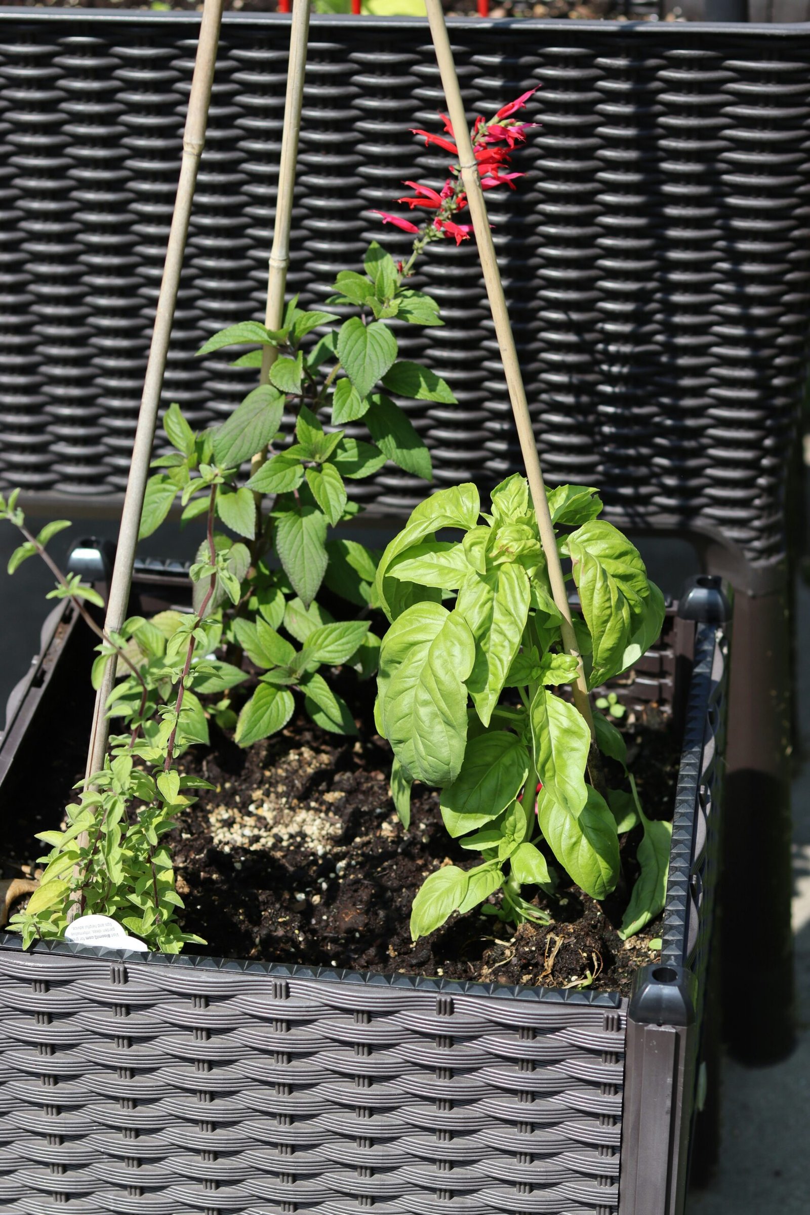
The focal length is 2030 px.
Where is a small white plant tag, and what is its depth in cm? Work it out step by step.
Position in the image: (102, 933)
Endpoints: (67, 926), (148, 946)
Size in the image = √((148 - 67)² + (946 - 926)²) = 83 px
True size ≈ 5.2 cm
Distance = focal length × true size / size in the image = 2030 × 5.2 / 83 = 127.2 cm
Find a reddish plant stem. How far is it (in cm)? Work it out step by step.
Position in the image: (192, 638)
Endpoints: (168, 769), (214, 485)
Size in the image = √((214 - 168)² + (769 - 485)²) = 288 px
True size ≈ 18.2 cm
Distance = focal length × true size / size in the image = 2030 × 18.2 / 288 = 128.3 cm
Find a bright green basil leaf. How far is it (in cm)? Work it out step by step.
Position in the image: (427, 690)
Endpoints: (424, 603), (429, 782)
Size in the image = √((429 - 424)² + (782 - 603)²) = 179 px
True size ≈ 10.8 cm
Distance = focal length × true size / size in the image = 2030 × 10.8 / 179 = 122.5 cm
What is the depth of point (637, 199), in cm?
151.2
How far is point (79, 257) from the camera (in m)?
1.62
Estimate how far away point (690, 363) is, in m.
1.57
